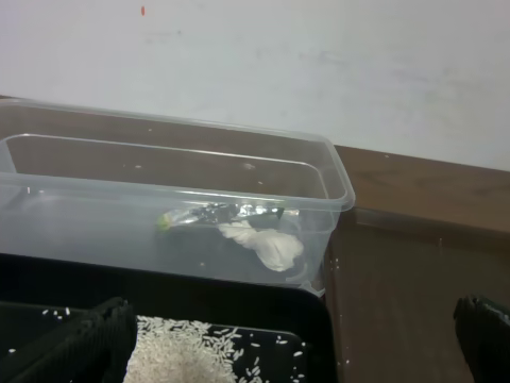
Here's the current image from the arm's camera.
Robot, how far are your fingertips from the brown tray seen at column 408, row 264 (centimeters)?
30.9

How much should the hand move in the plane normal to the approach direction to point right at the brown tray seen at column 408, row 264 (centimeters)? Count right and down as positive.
(12.5, 16.3)

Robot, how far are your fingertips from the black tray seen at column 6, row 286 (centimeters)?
26.7

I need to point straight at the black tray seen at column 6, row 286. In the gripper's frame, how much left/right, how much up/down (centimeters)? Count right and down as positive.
(-21.2, 10.2)

